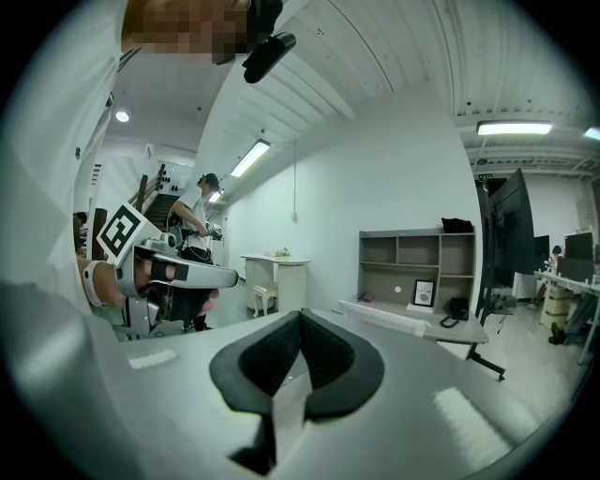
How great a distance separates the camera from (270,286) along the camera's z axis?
180.8 centimetres

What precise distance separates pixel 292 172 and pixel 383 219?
4.926 feet

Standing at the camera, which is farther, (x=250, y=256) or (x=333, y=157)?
(x=250, y=256)

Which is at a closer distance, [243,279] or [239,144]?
[239,144]

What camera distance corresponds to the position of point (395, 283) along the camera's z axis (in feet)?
3.36

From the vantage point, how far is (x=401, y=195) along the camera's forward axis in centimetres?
100.2

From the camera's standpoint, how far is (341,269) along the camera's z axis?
1.41 metres

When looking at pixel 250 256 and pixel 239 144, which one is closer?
pixel 250 256

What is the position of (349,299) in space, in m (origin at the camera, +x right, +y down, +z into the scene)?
(0.433, 0.512, 1.157)

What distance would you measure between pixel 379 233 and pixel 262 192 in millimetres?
2294

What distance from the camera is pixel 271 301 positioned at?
6.160 feet

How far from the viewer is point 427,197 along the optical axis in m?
0.85

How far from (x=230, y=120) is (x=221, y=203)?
3.51 metres

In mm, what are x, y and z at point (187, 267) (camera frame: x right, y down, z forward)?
(-122, 29, 129)

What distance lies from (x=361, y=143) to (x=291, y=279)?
1582 millimetres

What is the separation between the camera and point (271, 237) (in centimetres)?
237.6

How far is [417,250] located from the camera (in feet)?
2.96
